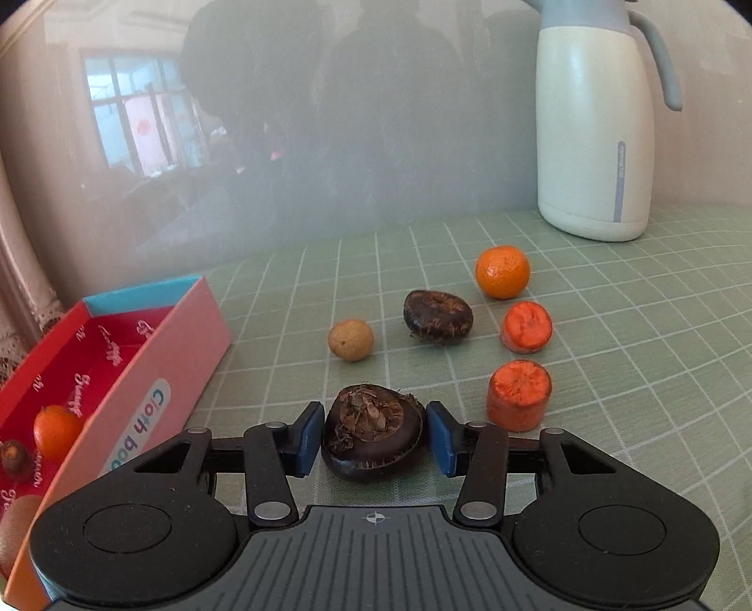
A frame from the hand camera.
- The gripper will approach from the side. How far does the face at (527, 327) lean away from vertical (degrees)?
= 59
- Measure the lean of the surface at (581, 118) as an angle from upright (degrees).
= 6
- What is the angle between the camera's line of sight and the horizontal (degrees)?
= 34
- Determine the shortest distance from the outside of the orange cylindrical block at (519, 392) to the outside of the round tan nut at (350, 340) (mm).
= 79
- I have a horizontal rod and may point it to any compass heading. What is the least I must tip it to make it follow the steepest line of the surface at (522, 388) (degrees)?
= 4
